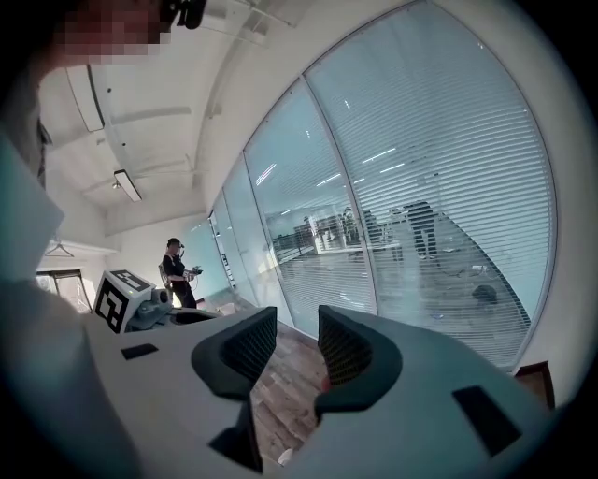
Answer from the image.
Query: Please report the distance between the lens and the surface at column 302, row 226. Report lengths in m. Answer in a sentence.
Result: From where the picture was taken, the surface at column 302, row 226 is about 1.197 m away.
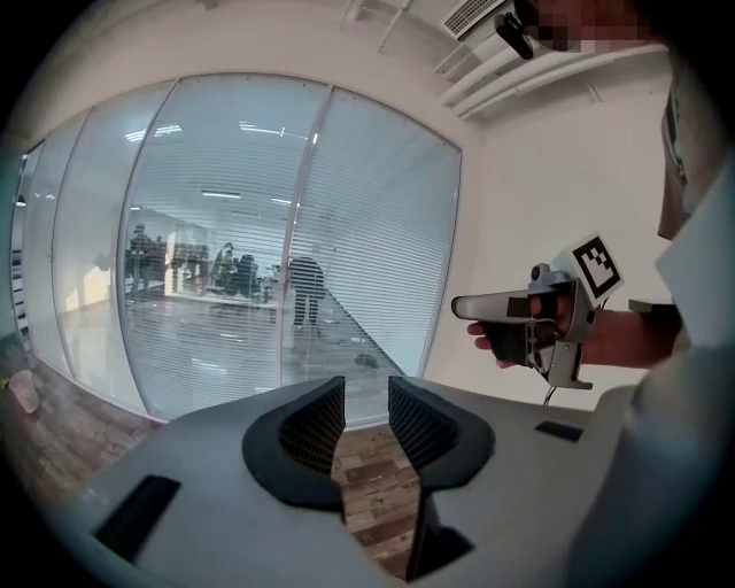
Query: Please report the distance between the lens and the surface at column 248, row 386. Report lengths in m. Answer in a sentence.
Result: From where the picture was taken, the surface at column 248, row 386 is about 0.870 m away.
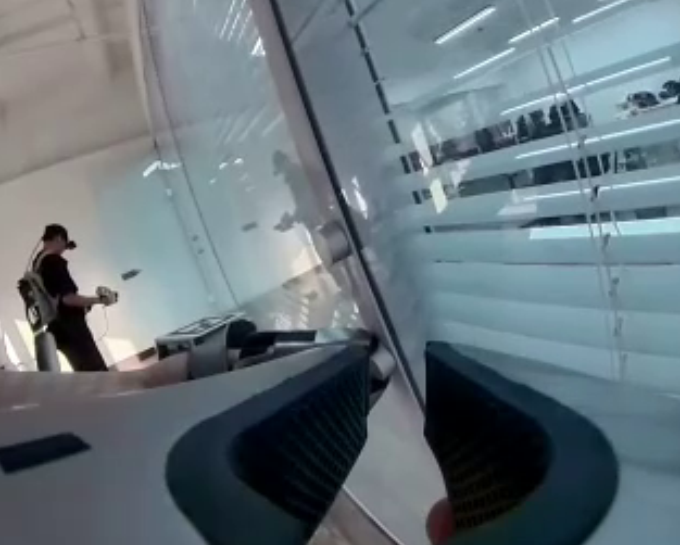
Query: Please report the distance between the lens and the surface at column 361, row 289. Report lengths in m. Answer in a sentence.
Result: From where the picture was taken, the surface at column 361, row 289 is about 0.276 m away.
